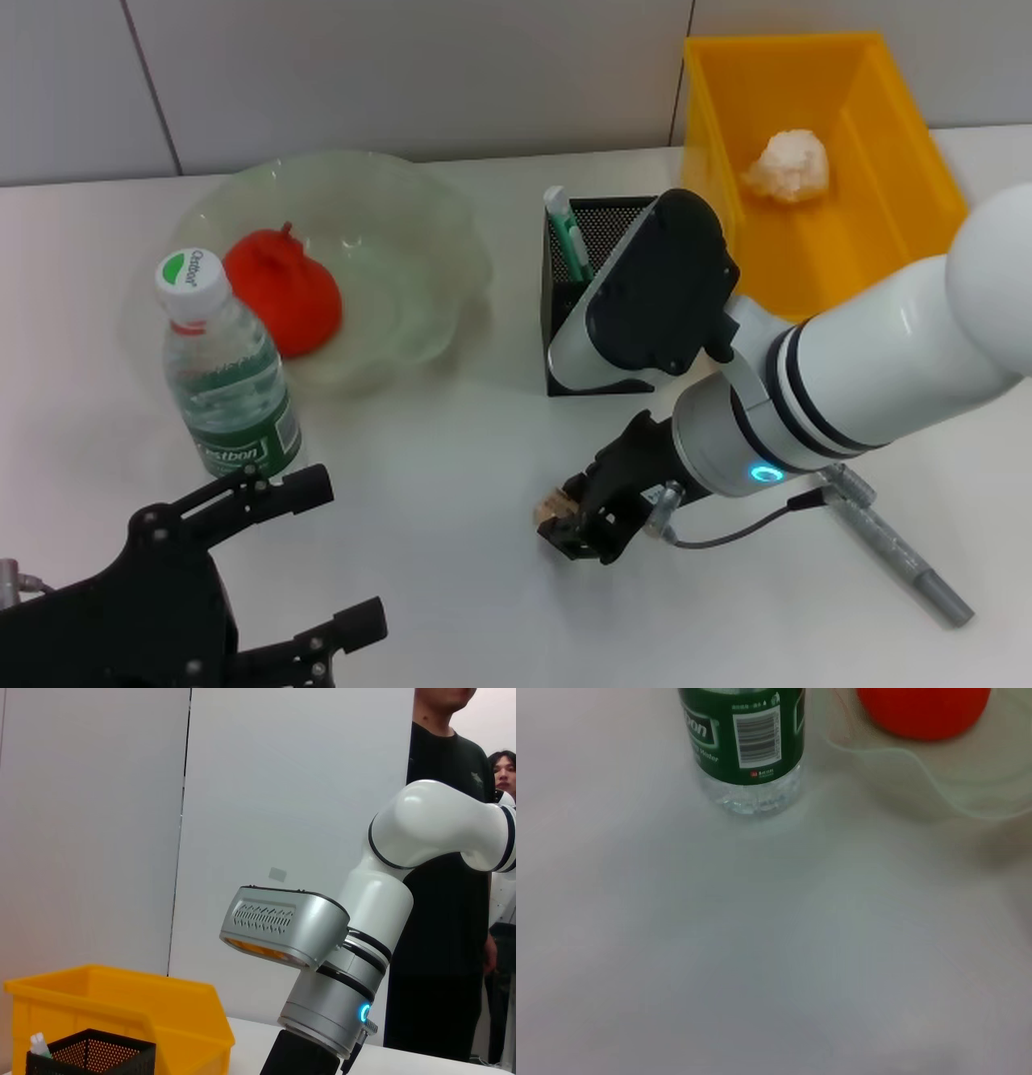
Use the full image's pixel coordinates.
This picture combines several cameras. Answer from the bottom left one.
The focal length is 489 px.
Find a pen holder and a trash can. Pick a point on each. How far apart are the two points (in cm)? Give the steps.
Pen holder: at (90, 1055), depth ≈ 43.3 cm
Trash can: at (113, 1010), depth ≈ 47.5 cm
Offset in the image plane ≈ 3.0 cm
Depth offset = 47.5 - 43.3 = 4.2 cm
Total distance = √(offset in the image plane² + depth offset²) = √(3.0² + 4.2²) = 5.2 cm
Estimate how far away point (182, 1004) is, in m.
0.592
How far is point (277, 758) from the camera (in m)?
0.869
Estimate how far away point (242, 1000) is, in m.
0.885
